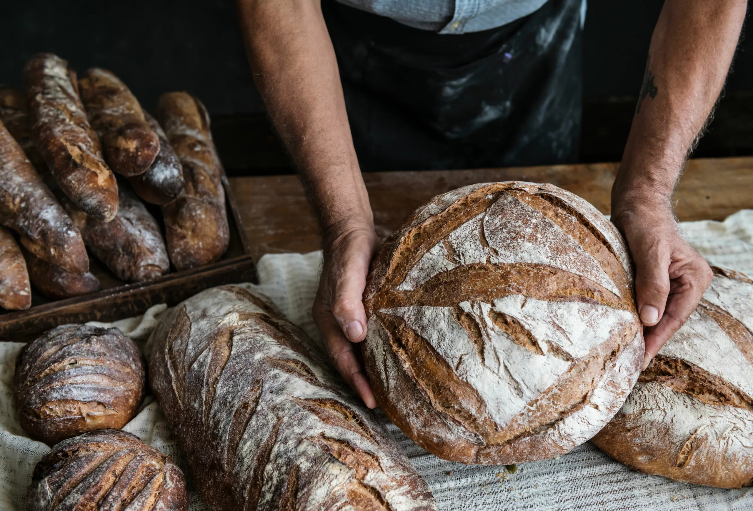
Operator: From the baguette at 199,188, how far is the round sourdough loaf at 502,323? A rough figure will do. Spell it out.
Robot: Fifty-one centimetres
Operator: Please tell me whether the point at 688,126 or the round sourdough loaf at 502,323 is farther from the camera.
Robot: The point at 688,126
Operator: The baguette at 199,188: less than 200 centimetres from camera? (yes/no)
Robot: Yes
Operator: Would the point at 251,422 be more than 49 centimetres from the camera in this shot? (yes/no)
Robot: Yes
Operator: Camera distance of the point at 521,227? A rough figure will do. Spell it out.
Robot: Seventy-one centimetres
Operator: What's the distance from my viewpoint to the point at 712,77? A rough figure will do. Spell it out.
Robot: Eighty-three centimetres
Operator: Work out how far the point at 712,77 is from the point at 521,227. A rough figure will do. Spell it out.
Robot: Thirty-two centimetres
